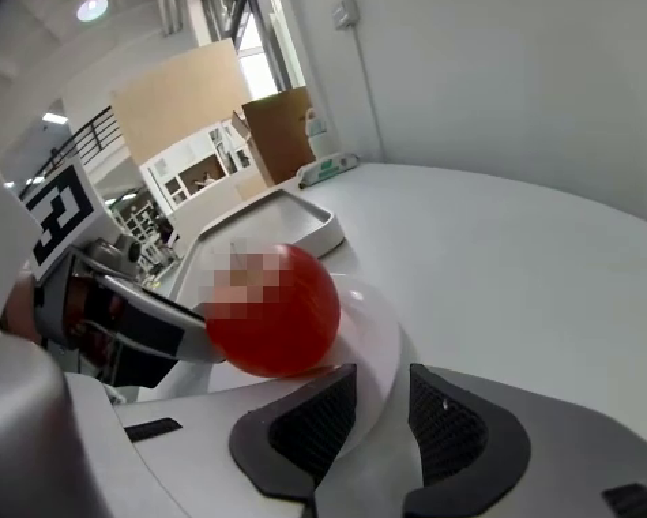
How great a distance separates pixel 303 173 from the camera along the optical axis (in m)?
0.583

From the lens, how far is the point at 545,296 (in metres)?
0.092

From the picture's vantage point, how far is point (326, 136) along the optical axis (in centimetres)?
65.6

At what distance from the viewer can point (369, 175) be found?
48.6 centimetres

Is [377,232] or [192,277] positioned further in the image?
[192,277]

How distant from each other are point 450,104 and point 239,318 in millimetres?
570

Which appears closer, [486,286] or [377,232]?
[486,286]

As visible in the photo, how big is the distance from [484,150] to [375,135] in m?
0.399

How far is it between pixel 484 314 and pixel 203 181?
3931mm

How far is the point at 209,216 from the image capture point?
1.623 metres

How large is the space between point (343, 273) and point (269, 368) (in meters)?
0.117

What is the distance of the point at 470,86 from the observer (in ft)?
0.947

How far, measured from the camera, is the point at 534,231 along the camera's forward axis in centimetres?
14.1

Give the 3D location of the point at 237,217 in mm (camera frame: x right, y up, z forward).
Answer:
(-225, 107, 537)

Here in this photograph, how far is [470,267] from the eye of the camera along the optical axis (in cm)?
14.5

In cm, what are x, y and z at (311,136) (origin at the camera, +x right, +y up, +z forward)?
(-5.7, 41.4, 66.0)

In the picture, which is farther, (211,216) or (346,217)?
(211,216)
